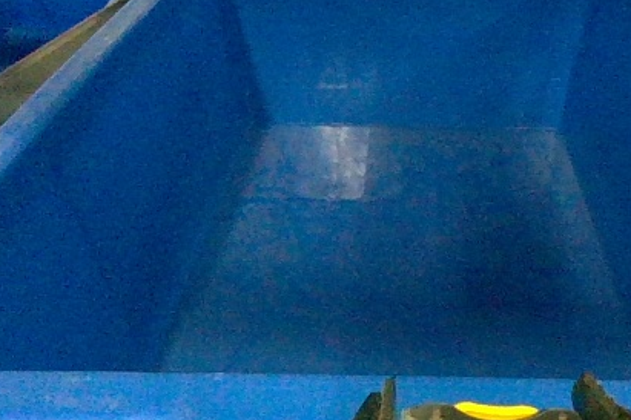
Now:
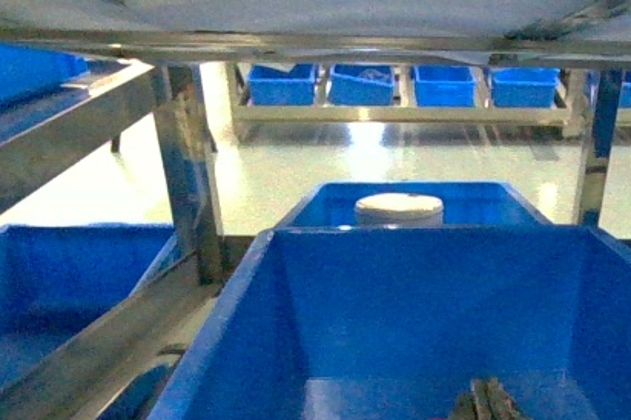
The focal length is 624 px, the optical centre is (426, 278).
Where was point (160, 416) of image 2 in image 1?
out of view
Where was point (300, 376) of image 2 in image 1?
[256, 118]
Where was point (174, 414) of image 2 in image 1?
[9, 149]
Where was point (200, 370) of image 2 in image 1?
[59, 100]
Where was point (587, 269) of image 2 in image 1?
[592, 5]
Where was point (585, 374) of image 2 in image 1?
[574, 135]
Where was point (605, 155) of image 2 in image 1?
out of view
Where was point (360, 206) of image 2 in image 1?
out of view
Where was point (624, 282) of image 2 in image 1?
[627, 23]
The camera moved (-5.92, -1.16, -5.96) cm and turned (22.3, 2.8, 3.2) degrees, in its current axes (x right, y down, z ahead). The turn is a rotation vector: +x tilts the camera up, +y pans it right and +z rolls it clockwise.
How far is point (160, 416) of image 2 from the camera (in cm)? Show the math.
In image 1: out of view, so can't triangulate
Depth by eye: about 29.8 cm
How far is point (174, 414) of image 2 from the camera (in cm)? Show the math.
In image 1: (9, 149)
Lens distortion: small
With the camera's turn undone = (9, 149) rotated by (-22.3, -2.8, -3.2) degrees = (-38, 420)
Shift in x = -38 - 174 = -212 px
Pixels from centre = -38 - 426 = -464 px
Depth = (focal length * move right - pixels from centre * move ahead) / shift = (624 * (-5.92) - (-464) * (-5.96)) / (-212) = (-3694.08 - 2765.44) / (-212) = -6459.52 / (-212) = 30.5 cm
